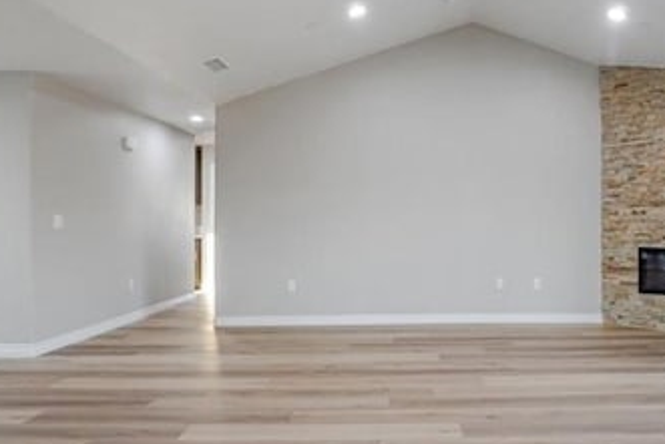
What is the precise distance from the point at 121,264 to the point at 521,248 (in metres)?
4.60

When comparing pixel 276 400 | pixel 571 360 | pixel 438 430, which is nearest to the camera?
pixel 438 430

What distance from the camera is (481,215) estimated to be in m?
6.72

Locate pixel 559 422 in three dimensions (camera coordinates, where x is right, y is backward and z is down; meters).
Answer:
(1.32, -3.23, 1.16)

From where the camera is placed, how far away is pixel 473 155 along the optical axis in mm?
6769

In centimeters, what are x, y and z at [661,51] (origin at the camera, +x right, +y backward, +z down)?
(328, -553, -170)

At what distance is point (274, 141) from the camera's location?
23.2ft

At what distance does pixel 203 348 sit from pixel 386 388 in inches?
89.3

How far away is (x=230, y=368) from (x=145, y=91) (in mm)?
3082

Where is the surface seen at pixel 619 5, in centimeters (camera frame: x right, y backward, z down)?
(250, -488, -188)

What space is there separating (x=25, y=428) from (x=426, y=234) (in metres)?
4.39

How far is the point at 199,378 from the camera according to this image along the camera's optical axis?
15.1 ft

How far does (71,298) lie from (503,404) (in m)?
4.41

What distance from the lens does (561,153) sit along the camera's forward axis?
660 centimetres

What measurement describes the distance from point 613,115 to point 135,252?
19.3 ft

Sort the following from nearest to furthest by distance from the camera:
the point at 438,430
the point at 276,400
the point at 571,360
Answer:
the point at 438,430
the point at 276,400
the point at 571,360

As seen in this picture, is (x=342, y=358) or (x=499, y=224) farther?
(x=499, y=224)

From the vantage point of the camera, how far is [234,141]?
7.13 meters

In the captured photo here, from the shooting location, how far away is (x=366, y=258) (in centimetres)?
691

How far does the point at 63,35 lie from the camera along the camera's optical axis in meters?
4.54

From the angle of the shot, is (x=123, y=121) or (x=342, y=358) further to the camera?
(x=123, y=121)

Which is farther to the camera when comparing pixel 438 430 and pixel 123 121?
pixel 123 121

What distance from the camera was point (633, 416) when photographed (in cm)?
327
